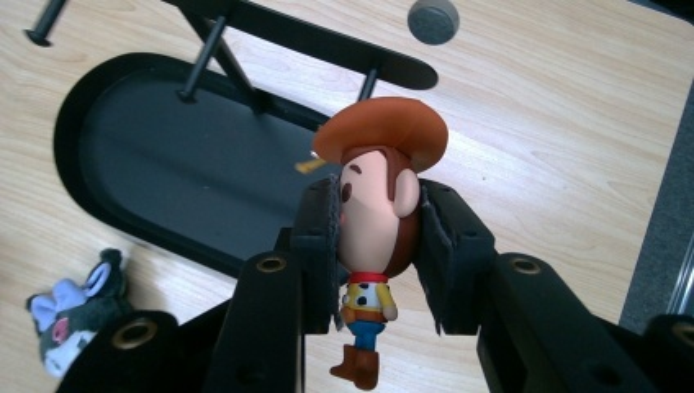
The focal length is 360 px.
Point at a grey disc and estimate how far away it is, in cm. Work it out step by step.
Location: (434, 20)
Opposite edges: (408, 22), (459, 22)
Size in pixels = 459 - 408 = 51 px
Actual size ≈ 4.6 cm
Depth = focal length * actual size / size in pixels = 360 * 4.6 / 51 = 32.5 cm
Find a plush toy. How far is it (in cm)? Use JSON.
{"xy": [74, 315], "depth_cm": 27.1}
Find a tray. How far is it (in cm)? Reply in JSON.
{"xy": [123, 154], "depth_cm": 32.5}
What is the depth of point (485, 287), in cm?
7.7
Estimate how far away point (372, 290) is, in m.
0.088
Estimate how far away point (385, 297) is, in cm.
8.6
